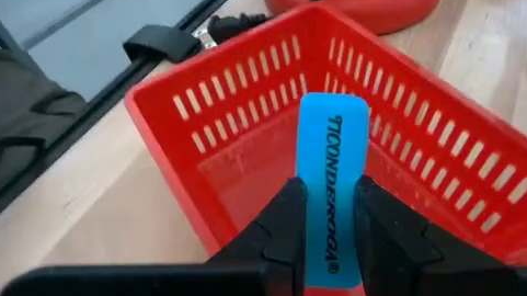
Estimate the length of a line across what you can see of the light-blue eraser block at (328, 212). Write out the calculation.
Real size ≈ 5.3 cm
Endpoints: (324, 286), (335, 94)
Apparent size = sqrt((335 - 324)^2 + (286 - 94)^2) = 192 px
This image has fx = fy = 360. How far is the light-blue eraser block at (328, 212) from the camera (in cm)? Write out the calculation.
Distance = focal length * real size / apparent size = 360 * 5.3 / 192 = 9.9 cm
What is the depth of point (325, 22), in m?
0.187
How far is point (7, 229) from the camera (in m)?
0.185
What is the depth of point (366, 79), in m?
0.182
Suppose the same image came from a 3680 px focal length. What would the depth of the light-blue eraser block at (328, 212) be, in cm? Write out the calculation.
Distance = focal length * real size / apparent size = 3680 * 5.3 / 192 = 101.6 cm
